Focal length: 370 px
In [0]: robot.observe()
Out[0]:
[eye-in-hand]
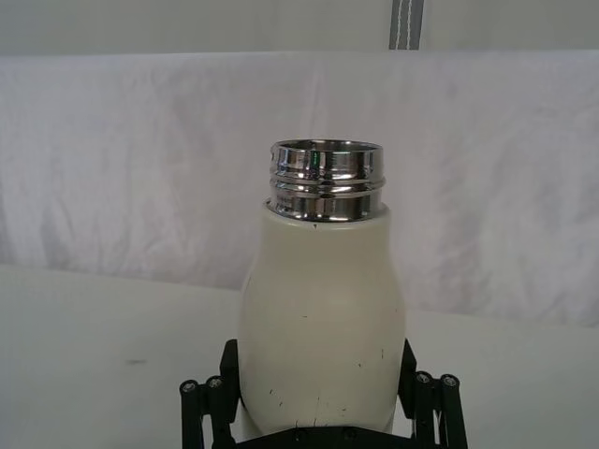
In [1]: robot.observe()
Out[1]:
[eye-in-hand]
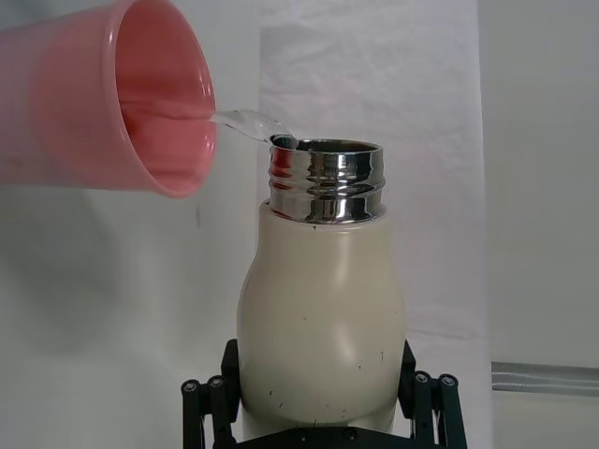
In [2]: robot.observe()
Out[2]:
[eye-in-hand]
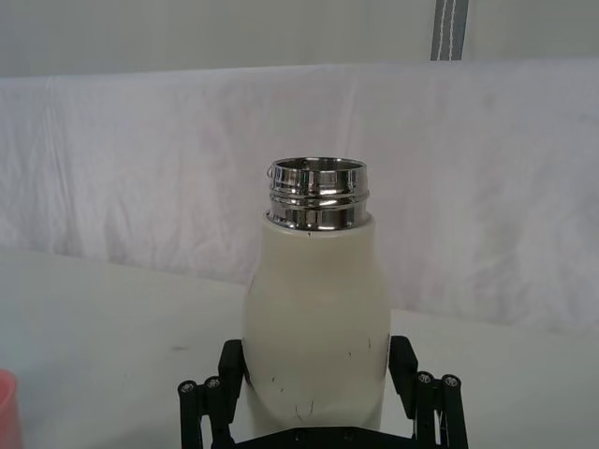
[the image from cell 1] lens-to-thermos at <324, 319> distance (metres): 0.123
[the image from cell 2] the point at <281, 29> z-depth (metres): 0.738
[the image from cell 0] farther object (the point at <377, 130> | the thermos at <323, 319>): point at <377, 130>
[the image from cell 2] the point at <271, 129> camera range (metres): 0.531
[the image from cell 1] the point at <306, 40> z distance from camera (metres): 0.566
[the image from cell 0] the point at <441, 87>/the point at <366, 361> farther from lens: point at <441, 87>
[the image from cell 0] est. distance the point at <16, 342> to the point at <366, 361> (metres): 0.416
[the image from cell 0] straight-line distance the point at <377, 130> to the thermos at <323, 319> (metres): 0.389
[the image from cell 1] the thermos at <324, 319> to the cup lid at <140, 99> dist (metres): 0.120
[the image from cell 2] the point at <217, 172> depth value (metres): 0.581
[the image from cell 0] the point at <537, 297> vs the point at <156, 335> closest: point at <156, 335>
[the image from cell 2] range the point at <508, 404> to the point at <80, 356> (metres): 0.418
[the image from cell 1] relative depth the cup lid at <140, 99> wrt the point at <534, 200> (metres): -0.568
